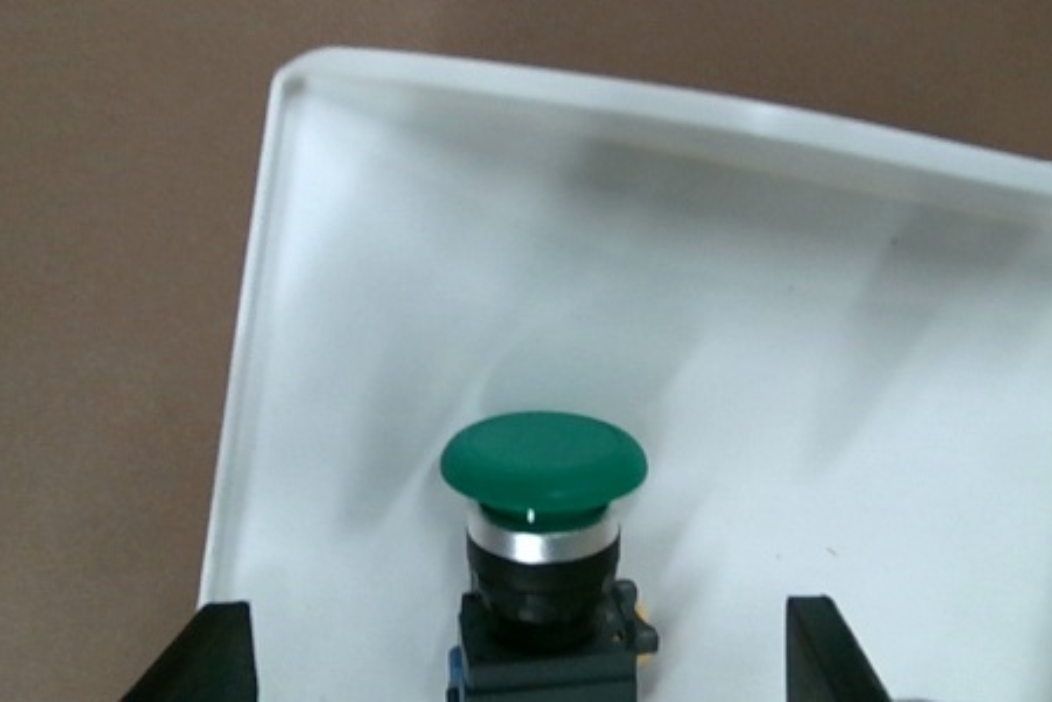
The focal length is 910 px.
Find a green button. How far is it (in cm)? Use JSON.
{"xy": [544, 469], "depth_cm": 17.0}
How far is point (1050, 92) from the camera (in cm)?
28.9
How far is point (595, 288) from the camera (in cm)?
18.7
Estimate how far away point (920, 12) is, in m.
0.276
